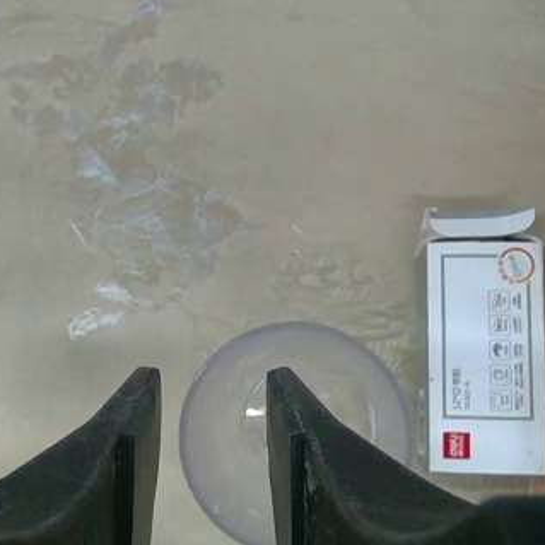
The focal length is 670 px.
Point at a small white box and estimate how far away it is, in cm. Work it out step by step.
Location: (487, 351)
Opposite edges: (484, 238), (489, 474)
Span in pixels = sqrt((489 - 484)^2 + (474 - 238)^2) = 236 px
Actual span ≈ 11.1 cm
Distance = focal length * actual span / span in pixels = 670 * 11.1 / 236 = 31.5 cm
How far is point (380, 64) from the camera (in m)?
0.376
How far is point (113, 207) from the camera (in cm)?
38.4
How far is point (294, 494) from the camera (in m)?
0.095
